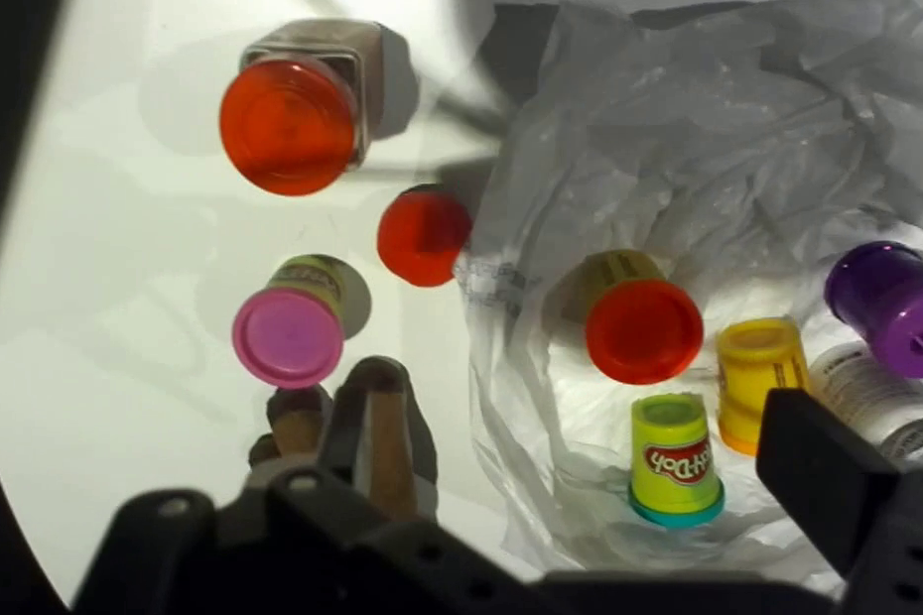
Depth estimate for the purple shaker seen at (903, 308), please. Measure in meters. Approx. 0.306 meters.
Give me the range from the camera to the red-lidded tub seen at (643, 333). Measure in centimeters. Approx. 32.2 centimeters.
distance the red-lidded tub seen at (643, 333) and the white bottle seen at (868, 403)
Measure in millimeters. Approx. 109 millimeters.
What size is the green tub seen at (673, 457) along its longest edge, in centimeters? Approx. 7.1 centimeters.
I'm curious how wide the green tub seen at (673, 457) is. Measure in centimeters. Approx. 4.1 centimeters.
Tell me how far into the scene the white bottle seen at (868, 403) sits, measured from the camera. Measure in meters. Approx. 0.329 meters.
